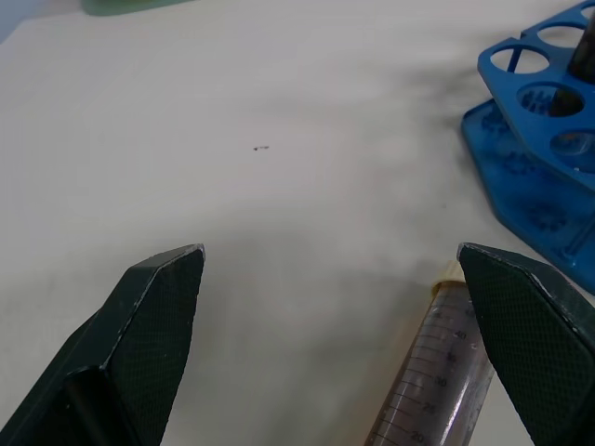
the brown tube at pixel x=434, y=371 z distance from camera ... 122 mm
the spot at x=548, y=235 depth (from camera) ... 166 mm
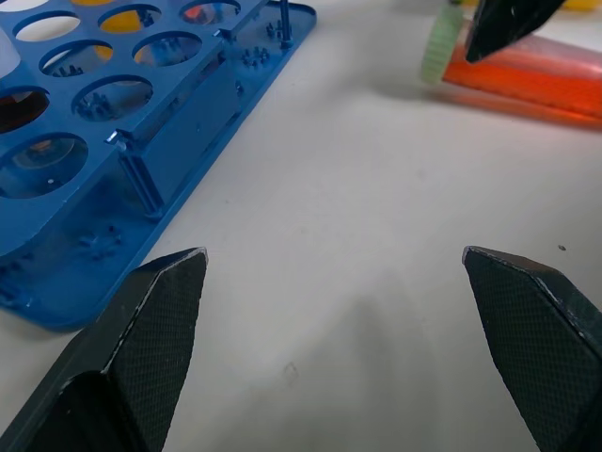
the rack at pixel x=123, y=141 z distance from camera ... 121 mm
the spot at x=91, y=245 depth (from camera) ... 142 mm
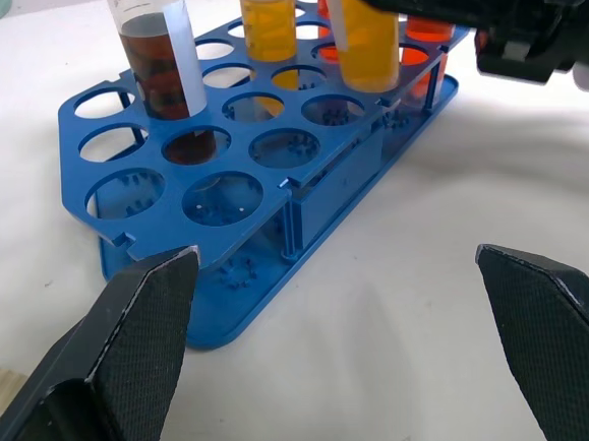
the spot at x=167, y=343 z distance from camera ... 79 mm
the yellow tube at pixel x=368, y=41 depth (from camera) ... 175 mm
